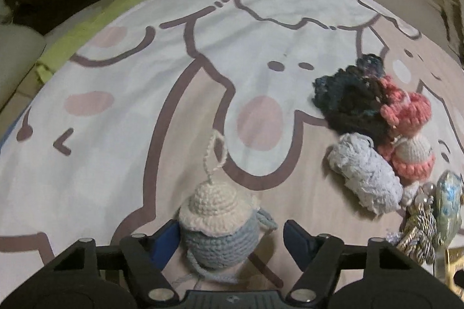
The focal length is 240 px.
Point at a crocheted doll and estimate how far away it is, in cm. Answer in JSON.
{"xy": [221, 219], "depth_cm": 13.4}
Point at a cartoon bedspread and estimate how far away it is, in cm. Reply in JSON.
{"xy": [228, 50], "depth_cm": 24.9}
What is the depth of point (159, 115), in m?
0.20
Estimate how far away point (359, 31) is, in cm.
33.7
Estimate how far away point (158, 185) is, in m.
0.17
